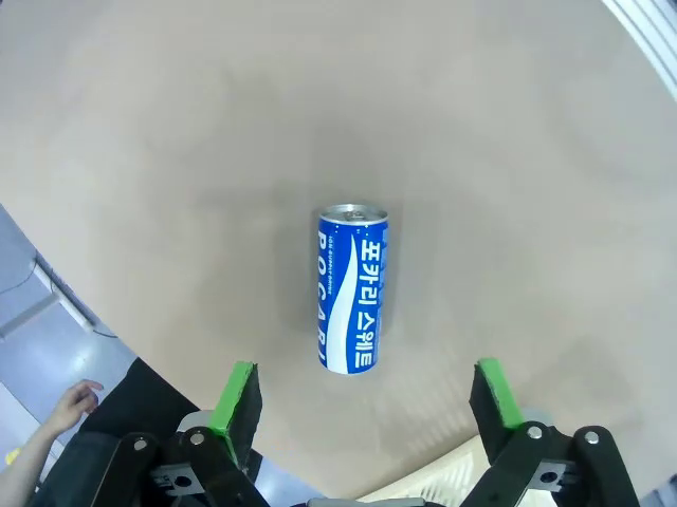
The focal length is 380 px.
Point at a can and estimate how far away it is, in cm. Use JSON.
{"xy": [354, 302], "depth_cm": 27.8}
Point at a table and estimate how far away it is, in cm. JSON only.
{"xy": [211, 158], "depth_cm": 31.1}
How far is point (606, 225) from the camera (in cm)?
27.1
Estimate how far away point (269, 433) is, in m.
0.42
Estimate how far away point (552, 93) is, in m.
0.24
